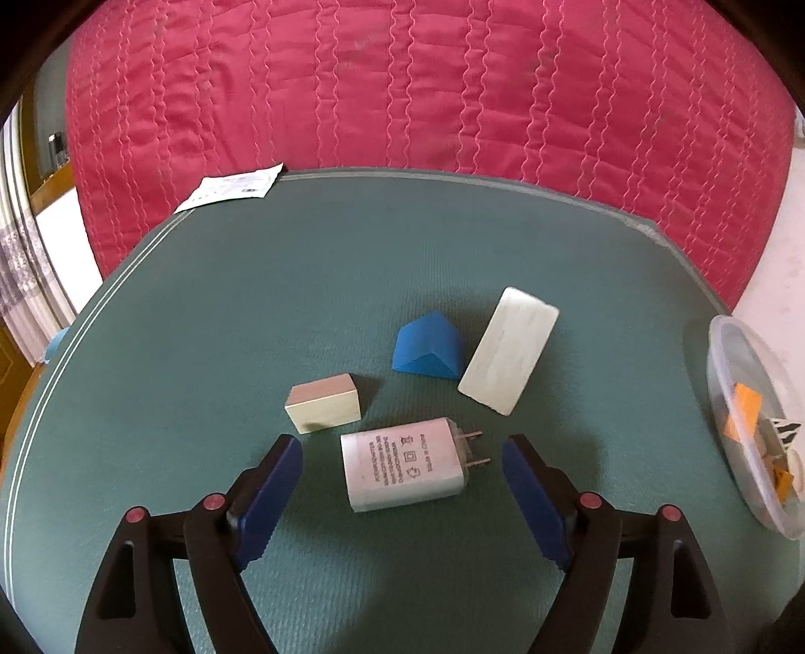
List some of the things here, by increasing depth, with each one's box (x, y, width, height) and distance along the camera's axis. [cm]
1. white power adapter: [341, 418, 149, 94]; 10.9 cm
2. small wooden block: [285, 374, 76, 60]; 12.9 cm
3. white rectangular block: [458, 287, 101, 129]; 14.3 cm
4. blue triangular block: [392, 311, 73, 69]; 15.2 cm

